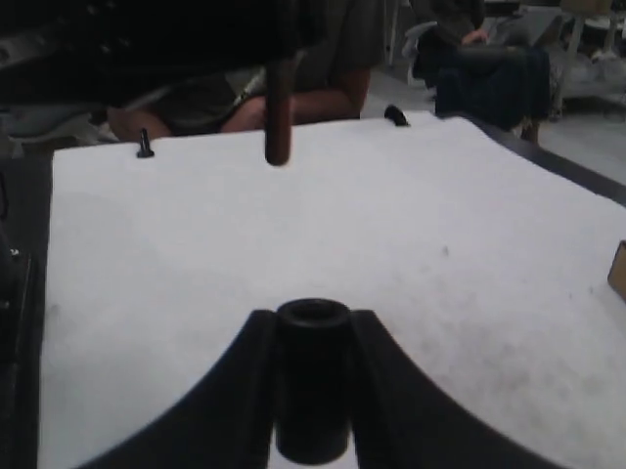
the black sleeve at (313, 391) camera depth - 11.0 cm
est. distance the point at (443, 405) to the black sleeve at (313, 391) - 4.1 cm
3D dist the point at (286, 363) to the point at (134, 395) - 23.8 cm
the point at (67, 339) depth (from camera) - 34.9 cm
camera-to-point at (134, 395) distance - 30.8 cm
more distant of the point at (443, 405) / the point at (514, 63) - the point at (514, 63)
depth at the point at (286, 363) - 11.1 cm
